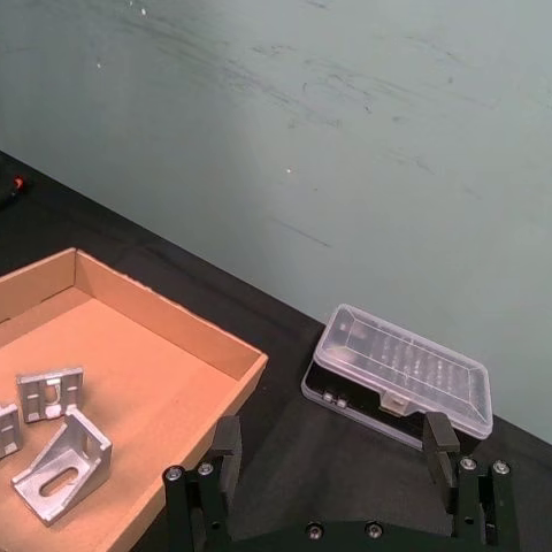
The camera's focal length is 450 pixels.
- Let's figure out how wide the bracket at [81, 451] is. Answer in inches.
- Maybe 1.5 inches.
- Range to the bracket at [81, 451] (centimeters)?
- Somewhere near 27.5 centimeters.
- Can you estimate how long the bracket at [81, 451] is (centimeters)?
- close to 5.5 centimeters
